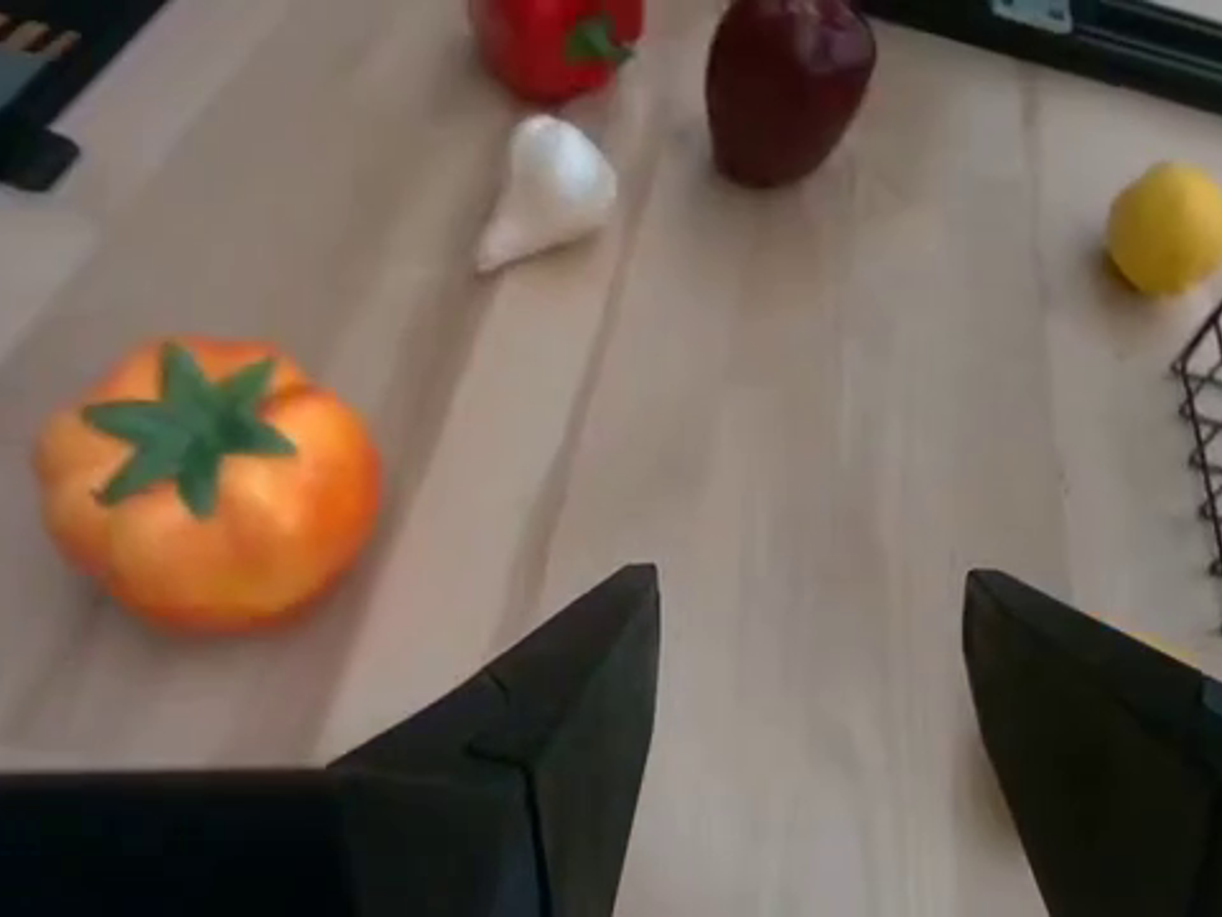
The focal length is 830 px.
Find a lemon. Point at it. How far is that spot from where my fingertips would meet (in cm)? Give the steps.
Where the fingertips would meet: pixel (817, 605), depth: about 10.9 cm
Lemon: pixel (1167, 220), depth: about 37.3 cm
Ahead = object depth - fingertip depth = 37.3 - 10.9 = 26.4 cm
Right of the fingertips: about 18.5 cm
Down from the fingertips: about -13.0 cm
Total distance = sqrt(ahead^2 + right^2 + down^2) = sqrt(26.4^2 + 18.5^2 + (-13.0)^2) = 34.8 cm
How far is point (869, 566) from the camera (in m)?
0.291
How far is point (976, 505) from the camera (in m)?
0.315
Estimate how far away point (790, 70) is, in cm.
32.7
